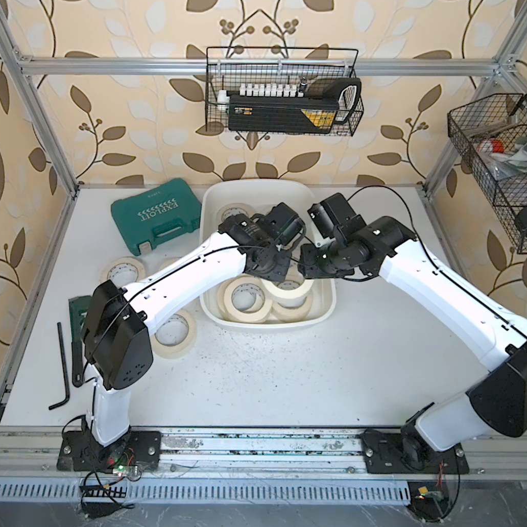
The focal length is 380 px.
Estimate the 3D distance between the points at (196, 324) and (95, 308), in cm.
46.0
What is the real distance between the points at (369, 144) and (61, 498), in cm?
114.8
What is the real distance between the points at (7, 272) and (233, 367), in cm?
60.5
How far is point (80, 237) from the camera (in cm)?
111.8
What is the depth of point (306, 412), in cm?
81.1
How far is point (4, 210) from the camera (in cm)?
91.7
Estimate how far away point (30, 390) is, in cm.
83.5
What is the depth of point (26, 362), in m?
0.878
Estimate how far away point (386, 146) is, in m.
1.143
